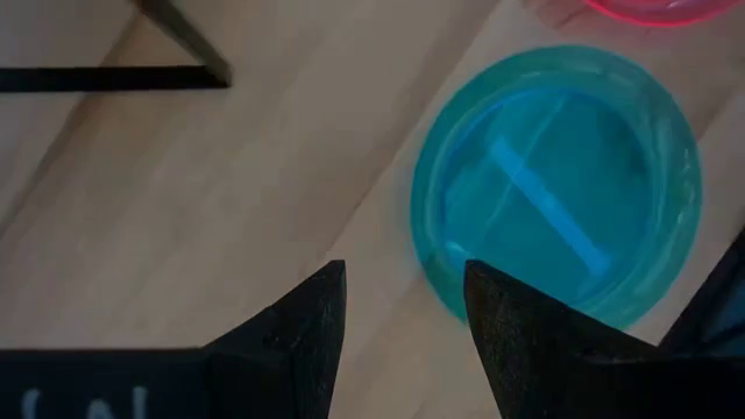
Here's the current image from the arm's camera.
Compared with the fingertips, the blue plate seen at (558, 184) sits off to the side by 90 mm right.
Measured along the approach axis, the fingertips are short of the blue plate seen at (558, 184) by 104 mm.
